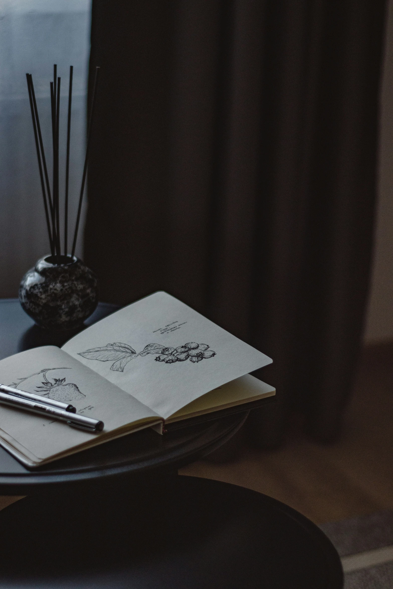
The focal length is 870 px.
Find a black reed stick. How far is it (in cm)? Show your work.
Pixel: (85, 161)
Edges: (73, 255), (98, 66)
Size in pixels = sqrt((98 - 73)^2 + (255 - 66)^2) = 191 px
Real size: about 24.5 cm
Depth = focal length * real size / size in pixels = 870 * 24.5 / 191 = 111.6 cm
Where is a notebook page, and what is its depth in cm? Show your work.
Pixel: (162, 353)
Edges: (67, 342), (268, 362)
Size in pixels = sqrt((268 - 67)^2 + (362 - 342)^2) = 202 px
Real size: about 22.6 cm
Depth = focal length * real size / size in pixels = 870 * 22.6 / 202 = 97.3 cm
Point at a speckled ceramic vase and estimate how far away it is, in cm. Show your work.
Pixel: (59, 293)
Edges: (19, 295), (98, 290)
Size in pixels = sqrt((98 - 19)^2 + (295 - 290)^2) = 79 px
Real size: about 10.0 cm
Depth = focal length * real size / size in pixels = 870 * 10.0 / 79 = 110.1 cm
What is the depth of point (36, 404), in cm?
87.3
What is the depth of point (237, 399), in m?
0.927
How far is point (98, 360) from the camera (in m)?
0.972
